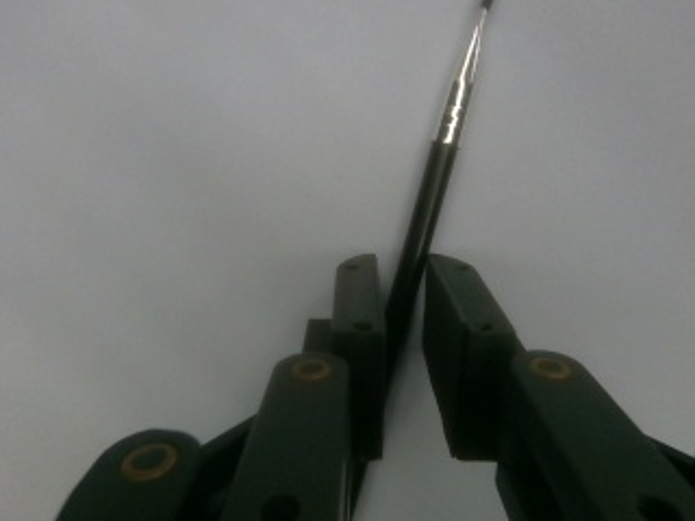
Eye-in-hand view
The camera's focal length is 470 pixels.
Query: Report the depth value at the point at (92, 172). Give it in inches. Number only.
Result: 5
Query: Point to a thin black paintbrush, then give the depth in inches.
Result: (448, 131), 4 inches
